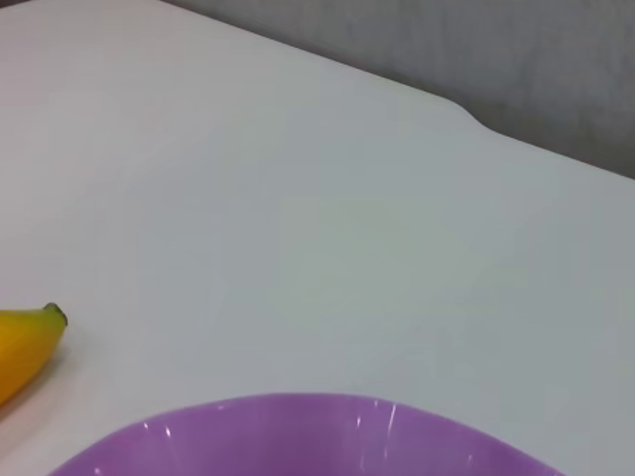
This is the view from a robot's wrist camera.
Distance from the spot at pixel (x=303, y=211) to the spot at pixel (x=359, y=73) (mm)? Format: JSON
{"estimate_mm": 215}
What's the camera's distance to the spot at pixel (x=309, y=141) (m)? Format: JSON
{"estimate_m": 0.582}
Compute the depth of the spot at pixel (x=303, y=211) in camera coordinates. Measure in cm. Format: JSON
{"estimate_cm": 50.1}
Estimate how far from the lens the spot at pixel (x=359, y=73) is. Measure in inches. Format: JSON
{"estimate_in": 26.7}
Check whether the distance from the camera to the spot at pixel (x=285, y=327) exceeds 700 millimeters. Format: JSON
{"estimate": false}
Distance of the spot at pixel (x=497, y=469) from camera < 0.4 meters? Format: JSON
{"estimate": true}
